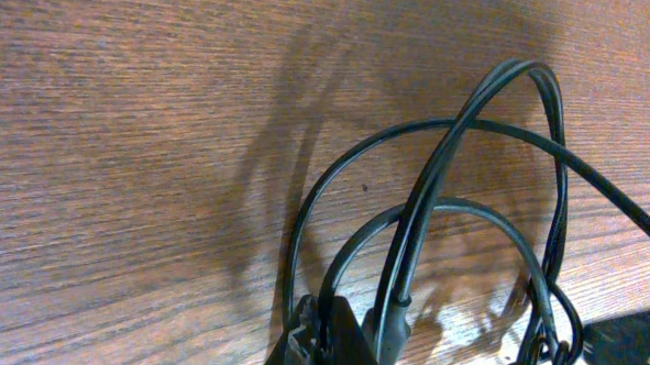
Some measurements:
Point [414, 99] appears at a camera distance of 139 mm.
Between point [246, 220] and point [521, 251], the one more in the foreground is point [246, 220].
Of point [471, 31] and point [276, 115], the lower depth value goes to point [276, 115].
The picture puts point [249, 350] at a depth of 115 mm.
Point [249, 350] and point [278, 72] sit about 90 mm from each other.
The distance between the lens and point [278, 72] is 116 mm.
